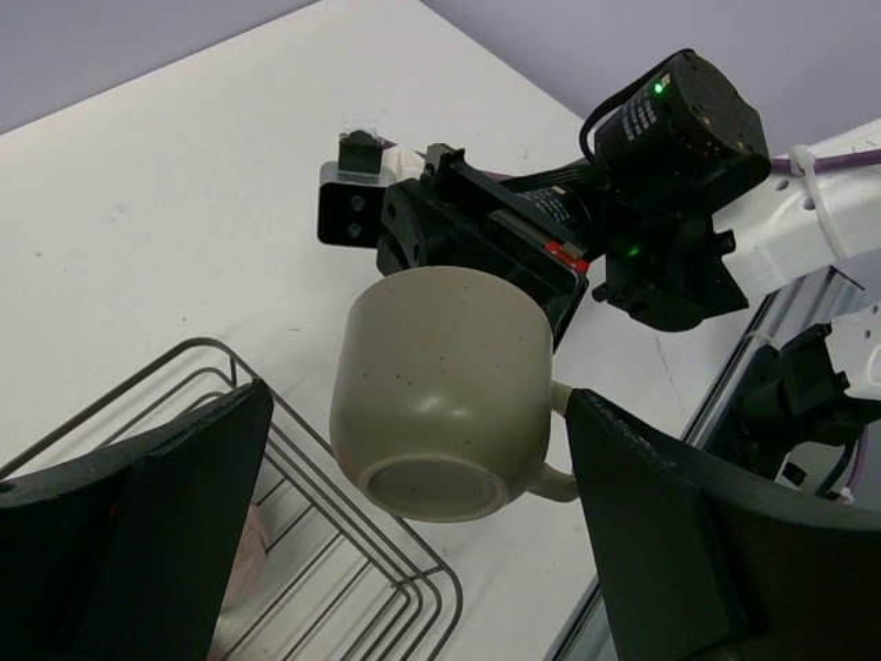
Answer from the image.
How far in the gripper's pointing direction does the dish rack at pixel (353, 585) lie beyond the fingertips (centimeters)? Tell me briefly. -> Still 3.1 cm.
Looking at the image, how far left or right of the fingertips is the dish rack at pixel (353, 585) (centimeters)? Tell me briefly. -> 6.0 cm left to line up with the dish rack at pixel (353, 585).
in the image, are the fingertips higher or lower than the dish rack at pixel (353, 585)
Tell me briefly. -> The fingertips are higher in the image.
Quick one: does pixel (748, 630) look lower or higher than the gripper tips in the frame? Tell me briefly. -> In the frame, pixel (748, 630) appears lower than the gripper tips.
